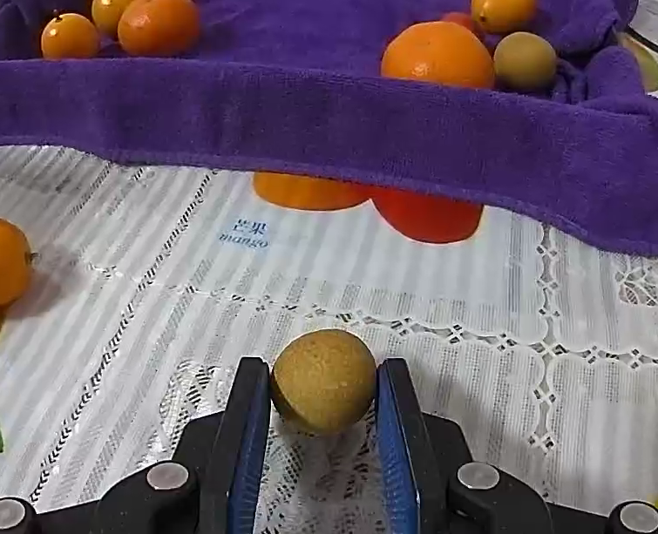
Where along the depth axis is the small yellow-green round fruit at (322, 373), counting from the camera?
(1) 11.0 cm
(2) 6.1 cm
Answer:
1
I want to know how far the purple towel at (313, 98) is from the camera.
(1) 25.6 cm
(2) 17.1 cm
(3) 38.3 cm
(4) 57.3 cm
Answer:
2
Determine whether the spot at (464, 301) is positioned at a distance of less than 8 cm from the camera.
(1) Yes
(2) No
Answer:
2
Could you figure out which of the spot at (75, 526) and the spot at (351, 206) is farther away?
(1) the spot at (351, 206)
(2) the spot at (75, 526)
Answer:
1
Give an estimate of the distance between the purple towel at (313, 98) and the small yellow-green round fruit at (322, 373).
(1) 20.2 cm
(2) 9.9 cm
Answer:
2
How far off is the spot at (202, 283) from whoever took this picture?
(1) 30.4 cm
(2) 16.4 cm
Answer:
2
does the spot at (258, 131) exceed 30 cm in distance from the camera
(1) Yes
(2) No
Answer:
2
From the camera, how far is the spot at (192, 258)?
(1) 17.1 cm
(2) 34.1 cm
Answer:
1
